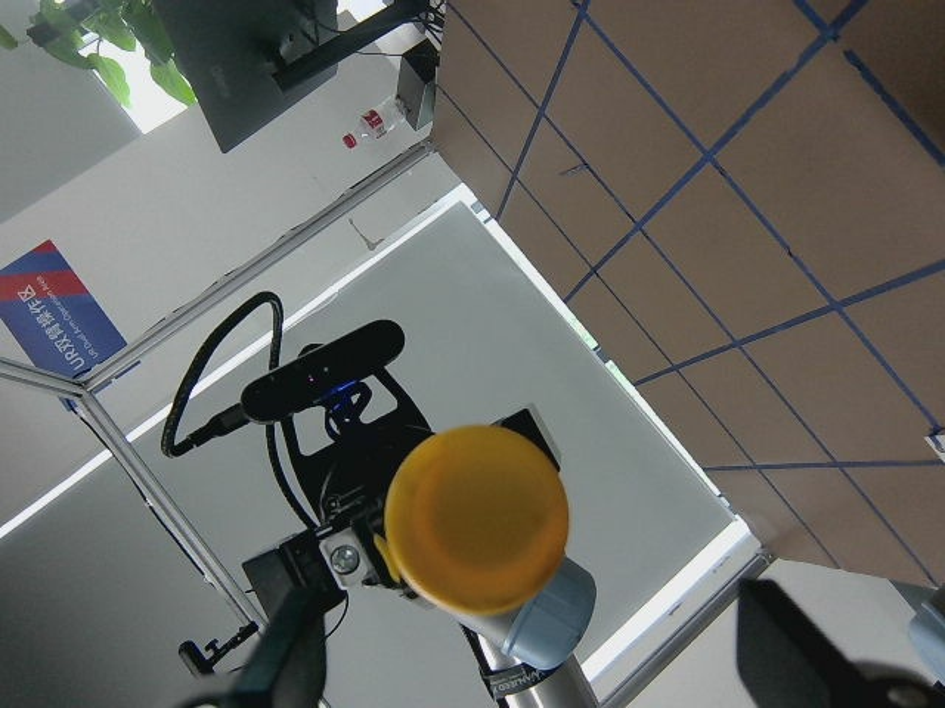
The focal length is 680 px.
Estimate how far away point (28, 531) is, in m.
2.290
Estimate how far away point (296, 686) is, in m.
0.119
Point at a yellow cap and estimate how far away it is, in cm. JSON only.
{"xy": [477, 502], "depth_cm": 15.5}
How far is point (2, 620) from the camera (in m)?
2.242
